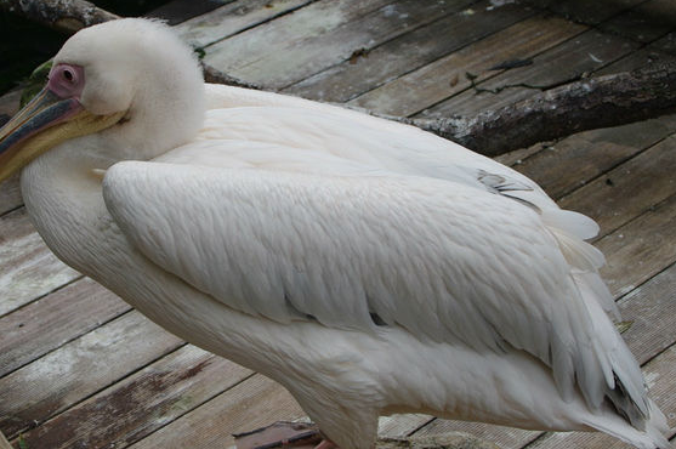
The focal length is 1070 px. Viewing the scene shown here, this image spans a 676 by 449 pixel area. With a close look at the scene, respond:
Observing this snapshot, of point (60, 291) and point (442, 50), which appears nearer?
point (60, 291)

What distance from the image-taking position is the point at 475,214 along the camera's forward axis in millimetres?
2032

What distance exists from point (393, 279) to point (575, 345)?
37 centimetres

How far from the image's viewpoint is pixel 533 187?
7.38 feet

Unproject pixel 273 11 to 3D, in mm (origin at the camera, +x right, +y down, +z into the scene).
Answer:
(-297, -985, 4940)

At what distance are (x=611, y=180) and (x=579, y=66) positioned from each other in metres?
0.82

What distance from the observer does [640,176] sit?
390 cm

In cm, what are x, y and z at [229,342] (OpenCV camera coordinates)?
(-22, 24, 215)

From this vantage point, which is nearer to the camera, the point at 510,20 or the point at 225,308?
the point at 225,308

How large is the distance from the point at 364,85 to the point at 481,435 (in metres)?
1.91

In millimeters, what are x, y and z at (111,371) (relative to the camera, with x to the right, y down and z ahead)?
(-660, 429, 3083)

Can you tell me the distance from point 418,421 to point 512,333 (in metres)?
0.91

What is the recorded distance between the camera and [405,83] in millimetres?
4429

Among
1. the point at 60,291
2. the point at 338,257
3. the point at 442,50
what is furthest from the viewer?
the point at 442,50

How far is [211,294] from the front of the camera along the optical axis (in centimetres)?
209

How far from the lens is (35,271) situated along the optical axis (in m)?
3.46

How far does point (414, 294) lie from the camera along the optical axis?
204 cm

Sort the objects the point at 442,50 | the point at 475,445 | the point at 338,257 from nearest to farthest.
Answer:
the point at 338,257
the point at 475,445
the point at 442,50

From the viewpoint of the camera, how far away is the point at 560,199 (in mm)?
3772

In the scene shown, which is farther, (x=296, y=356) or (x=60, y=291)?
(x=60, y=291)

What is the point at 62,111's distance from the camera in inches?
85.9

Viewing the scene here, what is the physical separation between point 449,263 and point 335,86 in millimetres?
2477

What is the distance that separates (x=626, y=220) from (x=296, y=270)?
1.97 m
